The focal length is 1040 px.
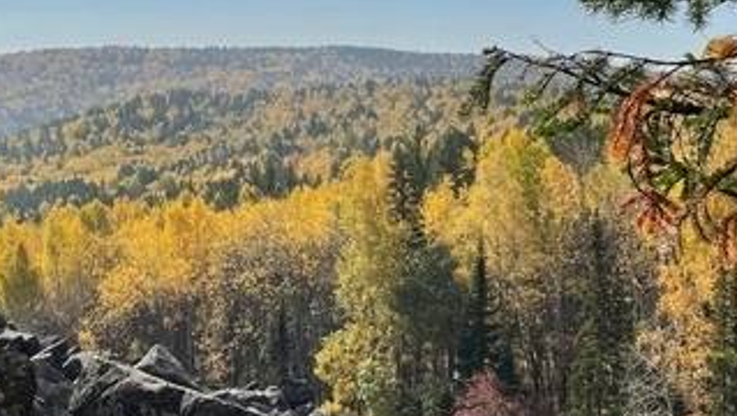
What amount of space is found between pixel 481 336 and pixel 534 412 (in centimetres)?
480

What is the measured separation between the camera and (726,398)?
42.0 m

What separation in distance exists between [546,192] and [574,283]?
5581 mm

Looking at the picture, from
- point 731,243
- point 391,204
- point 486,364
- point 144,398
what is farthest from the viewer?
point 391,204

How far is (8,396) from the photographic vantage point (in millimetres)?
18122

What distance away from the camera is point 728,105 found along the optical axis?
3.78 meters

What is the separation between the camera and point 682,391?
48.1 metres

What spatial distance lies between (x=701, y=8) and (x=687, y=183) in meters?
0.68

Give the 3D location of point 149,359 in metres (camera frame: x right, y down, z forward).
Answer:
(-6.18, 4.25, 29.18)

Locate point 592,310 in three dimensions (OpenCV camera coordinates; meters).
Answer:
(10.54, 4.82, 52.62)

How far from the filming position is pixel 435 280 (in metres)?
68.1

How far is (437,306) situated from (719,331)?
27932mm

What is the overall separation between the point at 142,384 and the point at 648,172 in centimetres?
1967

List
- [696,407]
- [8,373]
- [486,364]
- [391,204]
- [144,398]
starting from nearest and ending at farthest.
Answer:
1. [8,373]
2. [144,398]
3. [696,407]
4. [486,364]
5. [391,204]

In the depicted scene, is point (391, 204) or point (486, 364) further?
point (391, 204)

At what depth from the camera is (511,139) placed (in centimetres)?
6865

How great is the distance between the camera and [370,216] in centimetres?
6730

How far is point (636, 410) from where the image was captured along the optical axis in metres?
49.0

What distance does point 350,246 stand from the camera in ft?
236

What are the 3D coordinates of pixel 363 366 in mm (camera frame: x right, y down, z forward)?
(-406, 8861, 60322)

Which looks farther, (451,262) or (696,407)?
(451,262)

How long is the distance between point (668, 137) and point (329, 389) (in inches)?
2939
